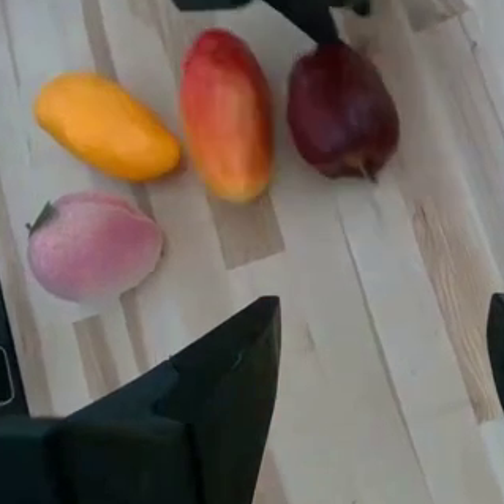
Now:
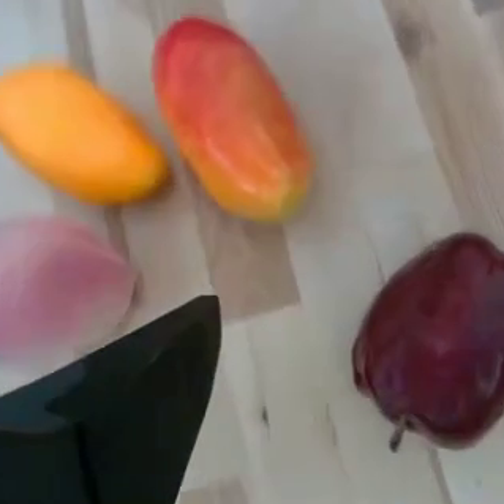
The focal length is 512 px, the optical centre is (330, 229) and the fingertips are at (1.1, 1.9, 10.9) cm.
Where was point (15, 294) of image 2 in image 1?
[84, 252]
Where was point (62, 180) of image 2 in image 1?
[100, 164]
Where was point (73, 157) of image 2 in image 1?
[109, 147]
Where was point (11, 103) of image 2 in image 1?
[60, 104]
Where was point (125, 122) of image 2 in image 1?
[148, 119]
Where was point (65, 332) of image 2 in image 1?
[119, 278]
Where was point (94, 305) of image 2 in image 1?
[137, 259]
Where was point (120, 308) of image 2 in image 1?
[153, 260]
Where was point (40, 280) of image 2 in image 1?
[101, 242]
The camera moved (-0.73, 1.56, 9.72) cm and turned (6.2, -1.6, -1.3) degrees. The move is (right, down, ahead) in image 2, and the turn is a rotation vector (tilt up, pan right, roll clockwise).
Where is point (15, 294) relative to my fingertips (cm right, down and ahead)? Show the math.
Same point in image 1: (84, 252)
Lens distortion: small
With the camera's turn undone = (84, 252) rotated by (-6.2, 1.6, 1.3) degrees = (98, 302)
Parallax in x = 98 - 15 = 83 px
Pixels from centre = 98 - 330 = -232 px
Depth = (focal length × move right - pixels from centre × move ahead) / parallax = (512 × (-0.73) - (-232) × 9.72) / 83 = (-373.76 - (-2255.04)) / 83 = 1881.28 / 83 = 22.7 cm
Right of the camera ≈ -14.1 cm
Down from the camera ≈ 2.9 cm
Offset = (right, down, depth) - fingertips = (-14.1, 2.9, 22.7) - (1.1, 1.9, 10.9) = (-15.2, 1.0, 11.8) cm
Between the fingers? no
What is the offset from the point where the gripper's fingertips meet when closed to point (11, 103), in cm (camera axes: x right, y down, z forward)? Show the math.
Same point in image 1: (60, 104)
Lens distortion: small
With the camera's turn undone = (60, 104) rotated by (-6.2, 1.6, 1.3) degrees = (85, 157)
Parallax in x = 85 - 11 = 74 px
Pixels from centre = 85 - 330 = -245 px
Depth = (focal length × move right - pixels from centre × move ahead) / parallax = (512 × (-0.73) - (-245) × 9.72) / 74 = (-373.76 - (-2381.4)) / 74 = 2007.64 / 74 = 27.1 cm
Right of the camera ≈ -17.1 cm
Down from the camera ≈ -6.8 cm
Offset = (right, down, depth) - fingertips = (-17.1, -6.8, 27.1) - (1.1, 1.9, 10.9) = (-18.2, -8.7, 16.2) cm
Between the fingers? no
